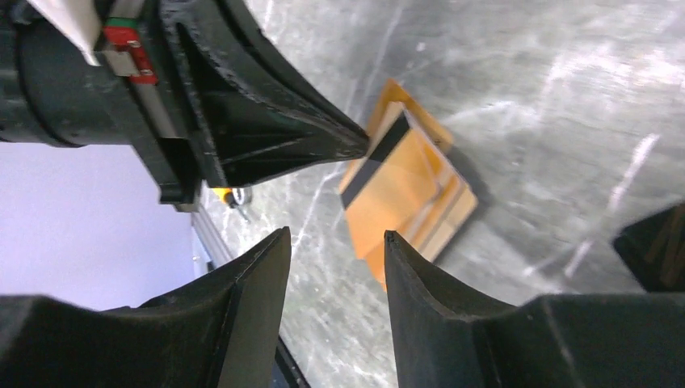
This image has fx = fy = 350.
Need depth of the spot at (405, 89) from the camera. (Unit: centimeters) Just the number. 18
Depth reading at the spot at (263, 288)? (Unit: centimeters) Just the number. 10
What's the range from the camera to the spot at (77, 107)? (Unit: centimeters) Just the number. 13
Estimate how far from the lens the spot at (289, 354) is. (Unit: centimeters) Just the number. 38
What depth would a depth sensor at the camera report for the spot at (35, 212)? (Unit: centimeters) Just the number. 49
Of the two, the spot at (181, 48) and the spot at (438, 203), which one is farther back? spot at (438, 203)
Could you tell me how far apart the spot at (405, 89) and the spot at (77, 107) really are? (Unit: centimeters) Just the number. 14
